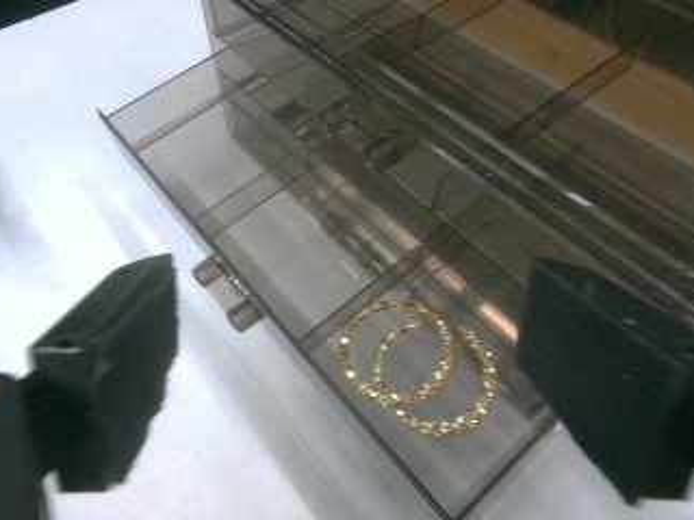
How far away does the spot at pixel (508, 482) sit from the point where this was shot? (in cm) 19.5 centimetres.
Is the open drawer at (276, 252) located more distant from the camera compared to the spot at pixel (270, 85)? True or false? True.
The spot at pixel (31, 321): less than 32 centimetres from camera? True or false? True.
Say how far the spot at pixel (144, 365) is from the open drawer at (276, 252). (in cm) 17.5 centimetres.
